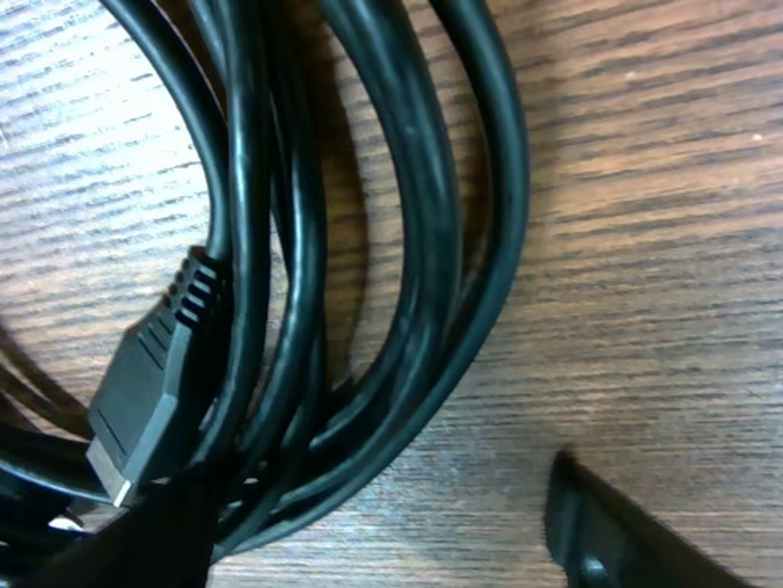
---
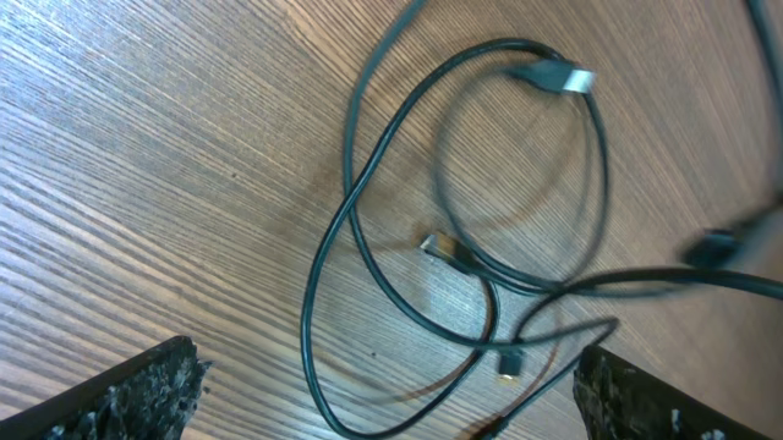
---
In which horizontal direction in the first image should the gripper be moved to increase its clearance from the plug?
right
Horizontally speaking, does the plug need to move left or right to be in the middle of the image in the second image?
left
